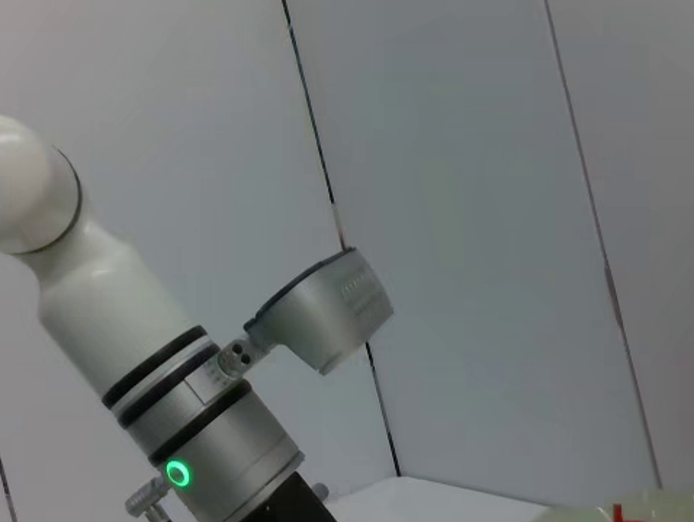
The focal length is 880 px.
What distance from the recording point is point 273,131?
3.295ft

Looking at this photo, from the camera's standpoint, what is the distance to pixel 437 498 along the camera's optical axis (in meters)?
0.924

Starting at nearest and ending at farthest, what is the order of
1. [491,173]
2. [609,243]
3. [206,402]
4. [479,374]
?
[206,402]
[609,243]
[491,173]
[479,374]

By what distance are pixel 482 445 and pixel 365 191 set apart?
29.8cm

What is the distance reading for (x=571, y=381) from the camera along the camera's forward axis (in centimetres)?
74.8

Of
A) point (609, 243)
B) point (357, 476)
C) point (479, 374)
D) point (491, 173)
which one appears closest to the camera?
point (609, 243)

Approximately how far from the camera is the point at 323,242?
102.3 cm

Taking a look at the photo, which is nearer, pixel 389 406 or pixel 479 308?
pixel 479 308

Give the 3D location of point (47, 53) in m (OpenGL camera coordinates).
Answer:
(-0.302, 0.210, -0.907)

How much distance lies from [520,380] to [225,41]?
0.495m

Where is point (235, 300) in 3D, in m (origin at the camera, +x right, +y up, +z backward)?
(-0.122, -0.043, -0.976)

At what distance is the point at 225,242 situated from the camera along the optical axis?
0.974 meters

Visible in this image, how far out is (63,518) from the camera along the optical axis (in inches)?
35.13

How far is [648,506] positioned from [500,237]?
0.878 ft

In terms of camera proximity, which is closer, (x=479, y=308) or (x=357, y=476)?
(x=479, y=308)

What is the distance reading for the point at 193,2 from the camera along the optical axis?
97.3 centimetres

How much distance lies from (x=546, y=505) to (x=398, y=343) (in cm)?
24.6

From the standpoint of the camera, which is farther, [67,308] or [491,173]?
[491,173]

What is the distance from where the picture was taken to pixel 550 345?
2.492 feet

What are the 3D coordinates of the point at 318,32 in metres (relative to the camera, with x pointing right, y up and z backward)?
(-0.031, 0.252, -0.973)

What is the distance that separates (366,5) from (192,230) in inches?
11.86

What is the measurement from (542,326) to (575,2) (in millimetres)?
275

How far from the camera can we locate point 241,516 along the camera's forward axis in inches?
16.90
